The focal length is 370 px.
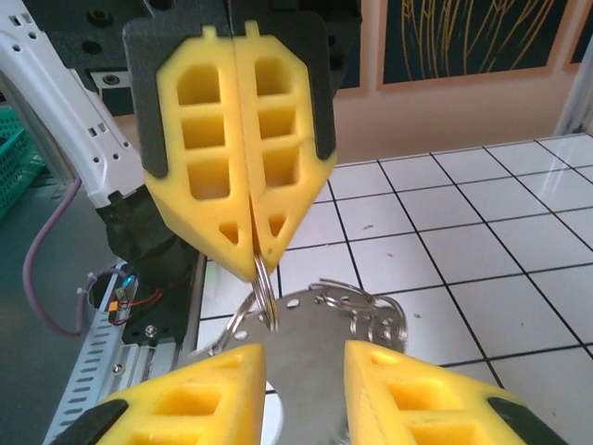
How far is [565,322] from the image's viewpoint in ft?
1.28

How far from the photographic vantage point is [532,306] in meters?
0.41

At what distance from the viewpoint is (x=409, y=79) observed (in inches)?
26.20

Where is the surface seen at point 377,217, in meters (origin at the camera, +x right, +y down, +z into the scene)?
(0.122, -0.014, 0.551)

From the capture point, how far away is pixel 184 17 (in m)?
0.09

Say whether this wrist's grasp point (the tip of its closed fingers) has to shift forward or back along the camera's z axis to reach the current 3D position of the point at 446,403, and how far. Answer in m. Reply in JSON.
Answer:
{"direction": "back", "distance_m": 0.027}

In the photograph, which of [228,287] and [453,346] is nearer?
[453,346]

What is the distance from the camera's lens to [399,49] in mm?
633

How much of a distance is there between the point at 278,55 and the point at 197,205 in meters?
0.04

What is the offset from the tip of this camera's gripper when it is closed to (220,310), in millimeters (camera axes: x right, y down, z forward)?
(-93, 67, 349)

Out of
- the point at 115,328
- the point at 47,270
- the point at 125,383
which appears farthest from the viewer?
the point at 47,270

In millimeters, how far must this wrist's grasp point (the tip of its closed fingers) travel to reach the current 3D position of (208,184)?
53

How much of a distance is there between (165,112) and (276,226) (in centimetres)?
4.0

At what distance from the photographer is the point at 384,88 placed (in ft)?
2.20

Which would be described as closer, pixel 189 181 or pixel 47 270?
pixel 189 181

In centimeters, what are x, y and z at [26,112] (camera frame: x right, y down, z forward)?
(-46.2, -19.5, 62.0)

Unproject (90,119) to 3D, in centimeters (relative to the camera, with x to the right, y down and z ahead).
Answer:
(-20.1, -10.5, 35.5)

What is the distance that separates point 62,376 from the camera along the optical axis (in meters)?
0.39

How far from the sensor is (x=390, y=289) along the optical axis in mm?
444

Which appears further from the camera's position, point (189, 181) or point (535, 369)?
point (535, 369)

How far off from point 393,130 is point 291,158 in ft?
2.20

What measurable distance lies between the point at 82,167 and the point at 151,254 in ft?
0.37

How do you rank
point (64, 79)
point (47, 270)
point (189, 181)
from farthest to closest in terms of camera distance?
point (47, 270) > point (64, 79) > point (189, 181)

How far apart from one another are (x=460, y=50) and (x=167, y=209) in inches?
27.91

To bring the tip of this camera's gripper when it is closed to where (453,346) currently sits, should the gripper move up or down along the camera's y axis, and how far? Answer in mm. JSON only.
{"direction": "down", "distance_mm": 91}

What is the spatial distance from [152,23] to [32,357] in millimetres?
465

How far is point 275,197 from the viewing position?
97 millimetres
